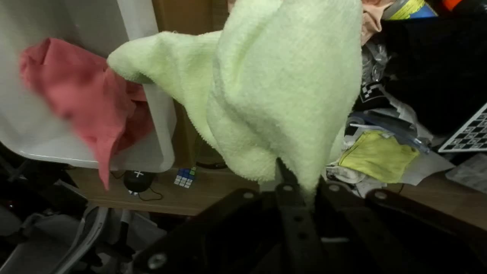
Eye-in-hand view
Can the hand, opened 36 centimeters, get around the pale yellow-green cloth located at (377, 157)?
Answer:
yes
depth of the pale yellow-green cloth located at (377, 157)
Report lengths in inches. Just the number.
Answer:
30.0
